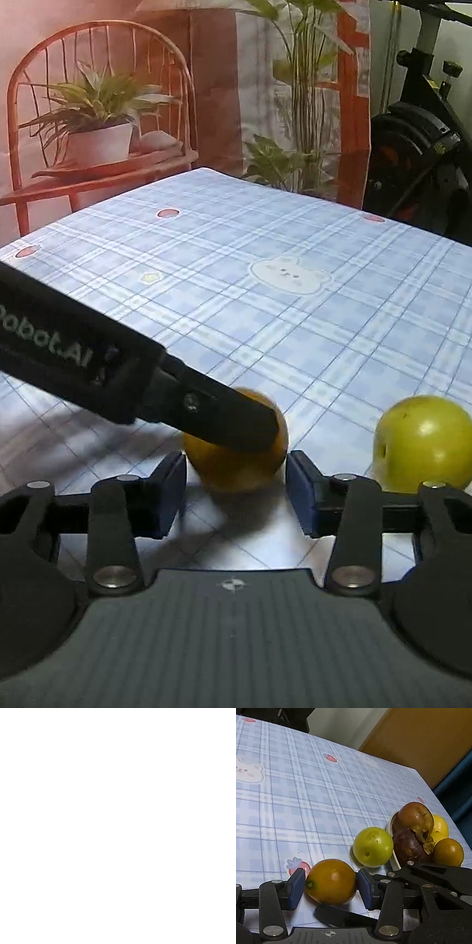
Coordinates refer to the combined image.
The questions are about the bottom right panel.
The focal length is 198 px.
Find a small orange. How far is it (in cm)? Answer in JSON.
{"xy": [331, 882], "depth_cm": 14.2}
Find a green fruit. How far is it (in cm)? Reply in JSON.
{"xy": [372, 846], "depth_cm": 20.8}
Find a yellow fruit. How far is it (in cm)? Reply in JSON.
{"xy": [441, 826], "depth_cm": 29.1}
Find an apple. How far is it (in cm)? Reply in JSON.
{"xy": [413, 817], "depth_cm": 26.0}
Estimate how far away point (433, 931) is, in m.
0.06
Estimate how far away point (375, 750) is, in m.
0.63
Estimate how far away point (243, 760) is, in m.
0.23
